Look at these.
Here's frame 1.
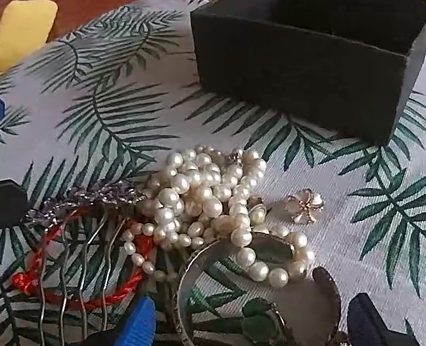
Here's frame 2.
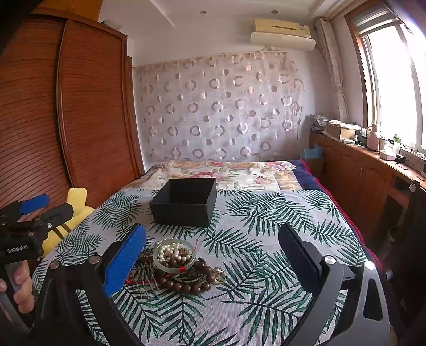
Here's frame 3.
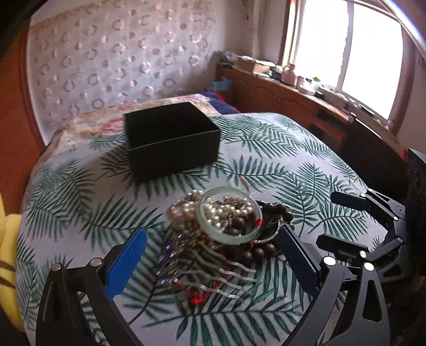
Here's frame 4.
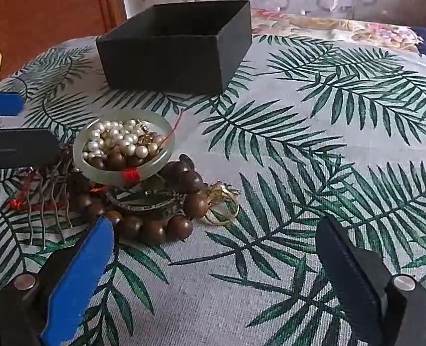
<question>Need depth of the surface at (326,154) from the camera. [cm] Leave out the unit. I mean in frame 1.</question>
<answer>18.1</answer>
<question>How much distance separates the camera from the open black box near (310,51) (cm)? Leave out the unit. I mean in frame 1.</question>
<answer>16.9</answer>
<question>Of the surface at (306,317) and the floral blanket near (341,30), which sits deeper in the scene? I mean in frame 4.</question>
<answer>floral blanket near (341,30)</answer>
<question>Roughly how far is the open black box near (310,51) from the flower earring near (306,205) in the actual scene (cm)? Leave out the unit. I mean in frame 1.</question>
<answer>7.9</answer>
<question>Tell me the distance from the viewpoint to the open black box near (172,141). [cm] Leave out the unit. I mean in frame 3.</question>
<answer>18.8</answer>
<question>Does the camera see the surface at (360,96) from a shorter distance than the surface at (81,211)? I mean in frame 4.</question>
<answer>nope</answer>
